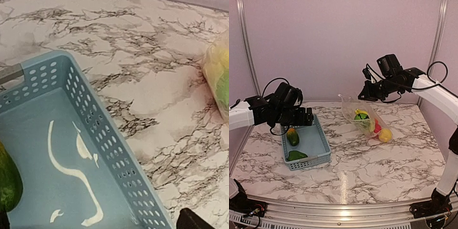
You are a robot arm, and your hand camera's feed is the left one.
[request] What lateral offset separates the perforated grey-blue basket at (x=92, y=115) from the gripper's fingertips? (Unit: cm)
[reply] 0.2 cm right
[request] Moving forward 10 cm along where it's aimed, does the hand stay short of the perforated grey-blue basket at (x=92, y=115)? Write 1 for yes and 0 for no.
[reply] 1
